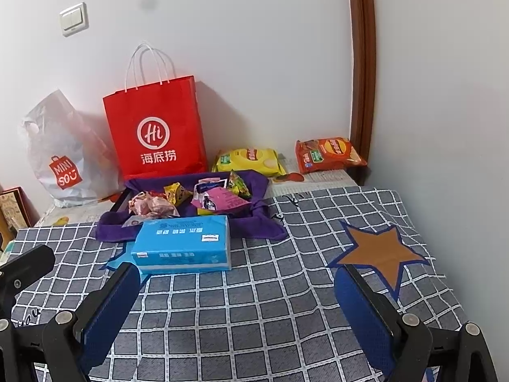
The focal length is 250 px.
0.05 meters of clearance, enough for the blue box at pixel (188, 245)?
no
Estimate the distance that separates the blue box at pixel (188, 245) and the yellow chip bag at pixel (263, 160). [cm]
36.2
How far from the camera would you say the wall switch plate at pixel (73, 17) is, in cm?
44.8
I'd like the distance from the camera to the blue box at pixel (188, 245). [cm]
37.3
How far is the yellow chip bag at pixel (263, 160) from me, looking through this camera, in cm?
66.0
